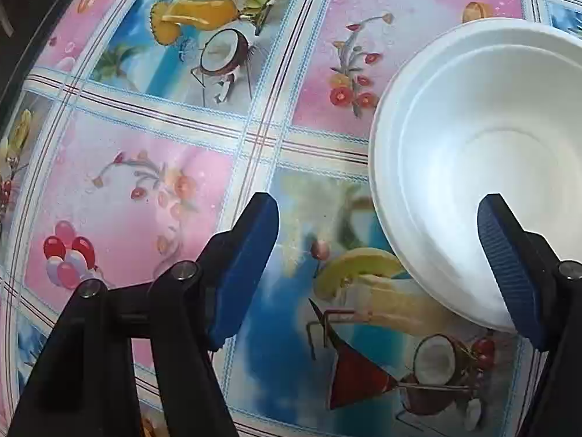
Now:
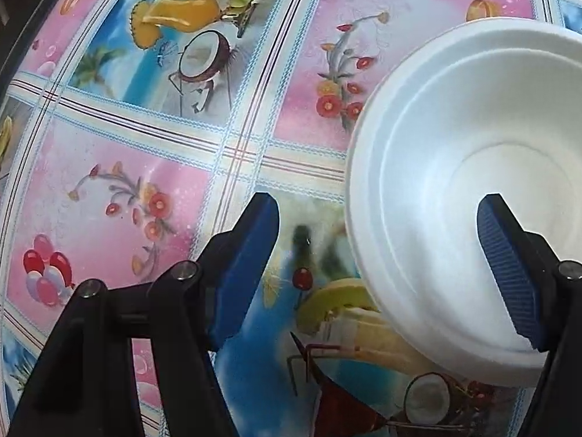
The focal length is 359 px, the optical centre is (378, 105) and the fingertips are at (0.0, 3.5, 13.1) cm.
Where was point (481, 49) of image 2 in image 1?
[482, 46]
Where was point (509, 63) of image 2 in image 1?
[506, 59]
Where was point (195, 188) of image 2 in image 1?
[219, 171]
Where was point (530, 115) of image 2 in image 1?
[524, 105]
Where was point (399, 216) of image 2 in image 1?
[411, 193]
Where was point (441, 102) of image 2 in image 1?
[446, 93]
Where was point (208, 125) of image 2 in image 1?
[230, 114]
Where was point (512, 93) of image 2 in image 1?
[509, 86]
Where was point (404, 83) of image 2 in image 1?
[414, 77]
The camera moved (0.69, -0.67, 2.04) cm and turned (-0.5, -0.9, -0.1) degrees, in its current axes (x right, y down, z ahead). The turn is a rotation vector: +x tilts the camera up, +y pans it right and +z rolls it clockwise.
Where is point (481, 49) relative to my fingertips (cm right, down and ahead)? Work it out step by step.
Match in image 1: (482, 46)
Lens distortion: small
With the camera's turn undone = (482, 46) rotated by (0.5, 0.9, 0.1) degrees = (488, 43)
Parallax in x = 488 - 481 = 7 px, too small to triangulate
Depth by eye ≈ 13.1 cm
Right of the camera ≈ 3.9 cm
Down from the camera ≈ -2.1 cm
Offset = (right, down, depth) - fingertips = (3.9, -2.1, 13.1) - (0.0, 3.5, 13.1) = (3.9, -5.6, 0.0) cm
Would the fingertips close on that exact spot? no
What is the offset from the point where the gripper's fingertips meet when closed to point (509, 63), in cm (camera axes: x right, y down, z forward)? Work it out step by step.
Match in image 1: (506, 59)
Lens distortion: small
With the camera's turn undone = (506, 59) rotated by (0.5, 0.9, 0.1) degrees = (513, 56)
Parallax in y = 56 - 63 = -7 px, too small to triangulate
Depth by eye ≈ 13.6 cm
Right of the camera ≈ 5.2 cm
Down from the camera ≈ -1.7 cm
Offset = (right, down, depth) - fingertips = (5.2, -1.7, 13.6) - (0.0, 3.5, 13.1) = (5.2, -5.2, 0.5) cm
Would the fingertips close on that exact spot? no
